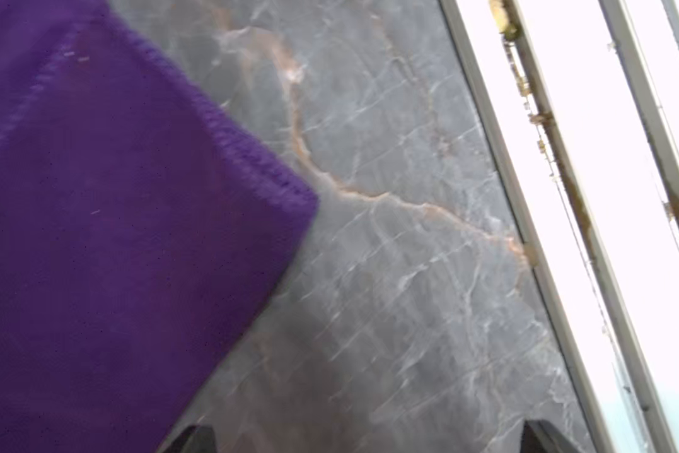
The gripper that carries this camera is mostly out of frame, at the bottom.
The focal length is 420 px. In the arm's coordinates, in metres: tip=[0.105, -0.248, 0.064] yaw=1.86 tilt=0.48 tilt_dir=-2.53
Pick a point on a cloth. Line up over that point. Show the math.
Cloth: at (110, 223)
Spot straight below the gripper: (395, 350)
Error right in the image ≈ -0.106 m
Error up in the image ≈ 0.042 m
Image right, in the arm's axes = (cos(yaw), sin(yaw)) = (cos(1.86), sin(1.86)) = (-0.285, 0.958)
Image up, in the arm's axes = (-sin(yaw), cos(yaw)) = (-0.958, -0.285)
Move = error right × image right + error up × image up = -0.106 × (-0.285, 0.958) + 0.042 × (-0.958, -0.285) = (-0.010, -0.114) m
Target = tip + move = (0.105, -0.248) + (-0.010, -0.114) = (0.095, -0.362) m
Length of the move = √((-0.010)² + (-0.114)²) = 0.114 m
Lined up to begin with (within 0.02 m)? 0.114 ≥ 0.02, so no
